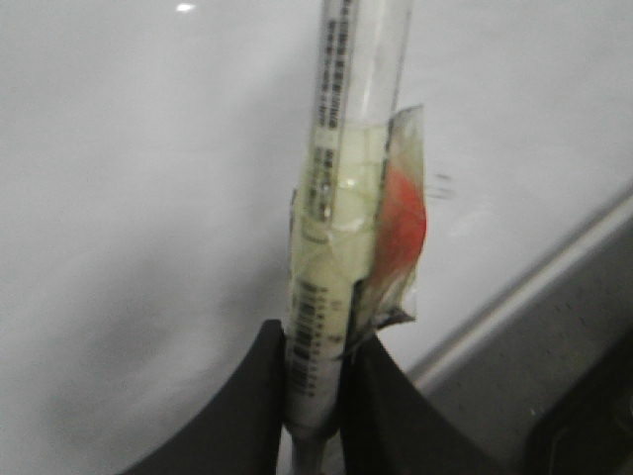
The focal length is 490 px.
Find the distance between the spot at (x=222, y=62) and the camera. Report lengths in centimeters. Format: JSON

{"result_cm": 14.3}

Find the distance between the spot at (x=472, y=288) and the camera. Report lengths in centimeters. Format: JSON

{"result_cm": 22.1}

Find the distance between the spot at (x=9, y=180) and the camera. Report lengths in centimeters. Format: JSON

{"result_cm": 13.7}

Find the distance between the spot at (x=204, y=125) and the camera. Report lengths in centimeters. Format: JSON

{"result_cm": 14.9}

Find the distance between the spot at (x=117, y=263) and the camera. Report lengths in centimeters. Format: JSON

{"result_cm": 15.8}

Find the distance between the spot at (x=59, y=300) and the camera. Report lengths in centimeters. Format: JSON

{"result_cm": 15.6}

